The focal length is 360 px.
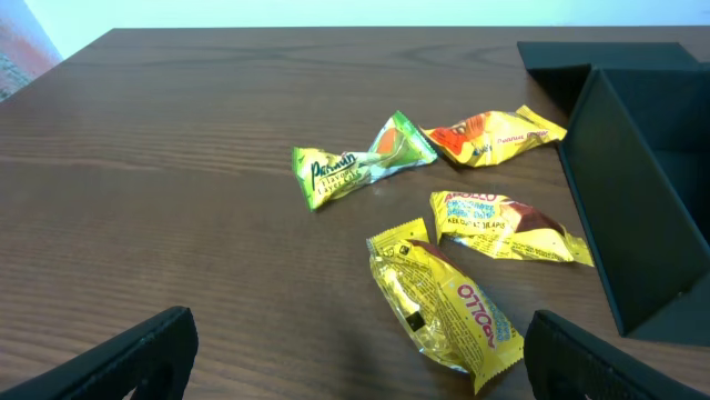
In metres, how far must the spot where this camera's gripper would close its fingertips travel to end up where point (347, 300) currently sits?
0.15

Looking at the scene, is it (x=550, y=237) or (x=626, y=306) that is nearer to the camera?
(x=626, y=306)

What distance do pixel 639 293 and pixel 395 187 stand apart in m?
0.18

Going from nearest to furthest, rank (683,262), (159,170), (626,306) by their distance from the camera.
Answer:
(683,262) → (626,306) → (159,170)

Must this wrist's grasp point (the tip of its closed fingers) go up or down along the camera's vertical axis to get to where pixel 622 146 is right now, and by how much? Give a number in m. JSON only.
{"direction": "up", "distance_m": 0.070}

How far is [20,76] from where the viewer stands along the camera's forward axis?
0.60 metres

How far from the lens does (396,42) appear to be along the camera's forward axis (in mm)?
520

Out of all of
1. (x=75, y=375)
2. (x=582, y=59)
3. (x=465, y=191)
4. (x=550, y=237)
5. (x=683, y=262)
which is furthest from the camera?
(x=582, y=59)

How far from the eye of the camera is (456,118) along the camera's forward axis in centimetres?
38.3

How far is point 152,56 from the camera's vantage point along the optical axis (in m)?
0.55

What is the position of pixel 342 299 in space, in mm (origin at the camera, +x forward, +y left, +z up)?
(246, 10, -67)

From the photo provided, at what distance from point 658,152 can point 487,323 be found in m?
0.25

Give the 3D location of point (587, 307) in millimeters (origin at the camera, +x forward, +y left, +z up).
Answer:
(231, -149, -69)

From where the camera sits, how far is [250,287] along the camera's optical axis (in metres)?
0.26

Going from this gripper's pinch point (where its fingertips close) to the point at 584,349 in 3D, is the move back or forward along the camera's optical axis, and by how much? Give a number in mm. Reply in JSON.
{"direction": "back", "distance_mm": 23}

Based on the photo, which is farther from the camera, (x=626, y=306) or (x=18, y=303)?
(x=18, y=303)

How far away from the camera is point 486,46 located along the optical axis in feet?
1.62

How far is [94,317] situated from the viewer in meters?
0.25

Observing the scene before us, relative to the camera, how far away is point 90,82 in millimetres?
496

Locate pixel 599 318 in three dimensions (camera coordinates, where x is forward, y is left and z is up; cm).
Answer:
(22.5, -15.3, -7.4)

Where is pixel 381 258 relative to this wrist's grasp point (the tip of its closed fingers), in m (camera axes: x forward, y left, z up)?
(0.136, -0.016, -0.003)

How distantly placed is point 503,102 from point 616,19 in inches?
12.37

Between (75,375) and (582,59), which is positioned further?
(582,59)

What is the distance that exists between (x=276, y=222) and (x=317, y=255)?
5.0 cm

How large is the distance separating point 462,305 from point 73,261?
0.970ft

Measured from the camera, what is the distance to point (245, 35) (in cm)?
57.6

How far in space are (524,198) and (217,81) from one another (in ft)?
1.30
